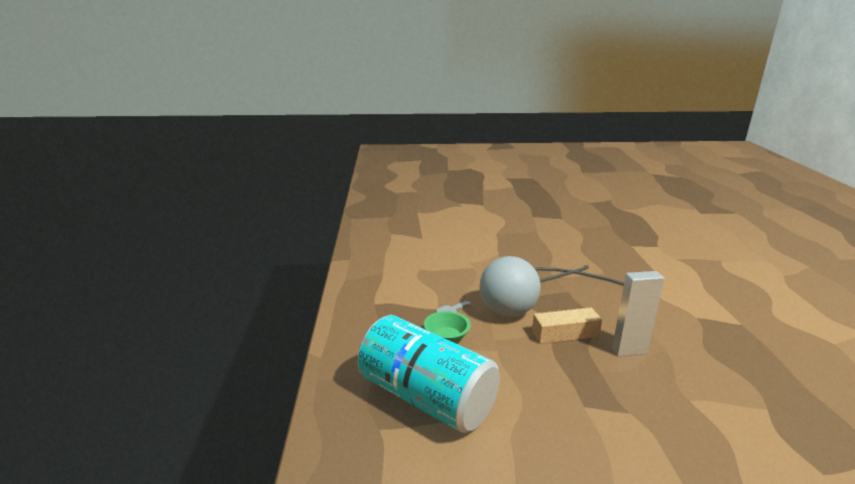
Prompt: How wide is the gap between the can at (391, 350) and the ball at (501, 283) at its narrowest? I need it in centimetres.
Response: 10.8

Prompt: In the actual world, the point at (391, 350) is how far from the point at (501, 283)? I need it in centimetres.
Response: 16.9

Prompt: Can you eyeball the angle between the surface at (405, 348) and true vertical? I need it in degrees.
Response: 62

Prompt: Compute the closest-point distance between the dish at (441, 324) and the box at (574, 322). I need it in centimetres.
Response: 7.3

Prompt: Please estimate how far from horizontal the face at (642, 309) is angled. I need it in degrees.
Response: 90

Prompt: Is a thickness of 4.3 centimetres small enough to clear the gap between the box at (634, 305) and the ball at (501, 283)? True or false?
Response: true

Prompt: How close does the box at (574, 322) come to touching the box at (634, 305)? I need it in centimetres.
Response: 2.2

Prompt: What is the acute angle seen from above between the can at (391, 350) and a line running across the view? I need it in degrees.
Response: 38

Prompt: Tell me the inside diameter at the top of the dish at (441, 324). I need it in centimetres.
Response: 4.4

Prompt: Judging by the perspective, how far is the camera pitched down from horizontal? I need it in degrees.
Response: 26

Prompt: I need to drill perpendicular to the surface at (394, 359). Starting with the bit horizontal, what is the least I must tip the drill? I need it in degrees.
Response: 38

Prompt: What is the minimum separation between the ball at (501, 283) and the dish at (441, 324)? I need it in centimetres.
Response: 3.3

